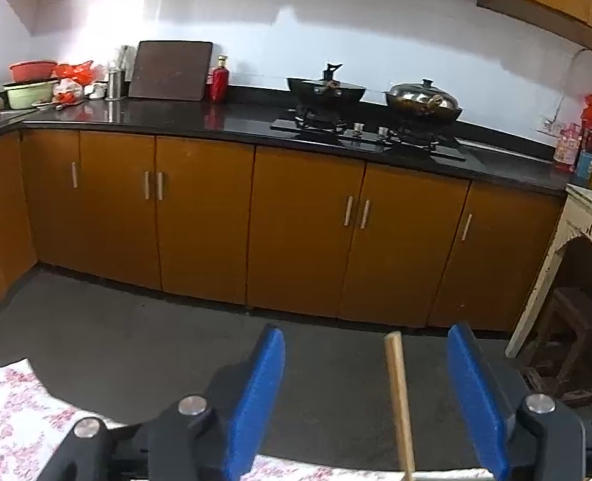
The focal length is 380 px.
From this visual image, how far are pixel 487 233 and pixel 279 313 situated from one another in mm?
902

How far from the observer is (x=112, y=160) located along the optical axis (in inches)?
51.25

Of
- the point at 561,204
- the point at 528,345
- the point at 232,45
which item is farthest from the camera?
the point at 232,45

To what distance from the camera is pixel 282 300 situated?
4.913 ft

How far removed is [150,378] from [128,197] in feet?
2.20

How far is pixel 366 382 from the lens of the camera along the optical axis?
1.26 m

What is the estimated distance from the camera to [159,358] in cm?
127.1

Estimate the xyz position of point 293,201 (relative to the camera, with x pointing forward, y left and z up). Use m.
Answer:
(1.296, 0.009, 0.132)

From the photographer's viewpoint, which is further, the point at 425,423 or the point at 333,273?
the point at 333,273

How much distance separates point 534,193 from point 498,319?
0.60 meters

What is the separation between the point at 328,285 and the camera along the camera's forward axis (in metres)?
1.44

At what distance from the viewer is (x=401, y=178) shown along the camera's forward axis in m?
1.21

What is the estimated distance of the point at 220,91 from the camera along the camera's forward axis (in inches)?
63.66

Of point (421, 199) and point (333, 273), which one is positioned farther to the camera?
point (333, 273)

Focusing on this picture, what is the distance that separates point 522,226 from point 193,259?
127.7 centimetres

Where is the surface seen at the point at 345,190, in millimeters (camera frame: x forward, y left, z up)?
(1255, -164, 168)

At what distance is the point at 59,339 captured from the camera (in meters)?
1.24
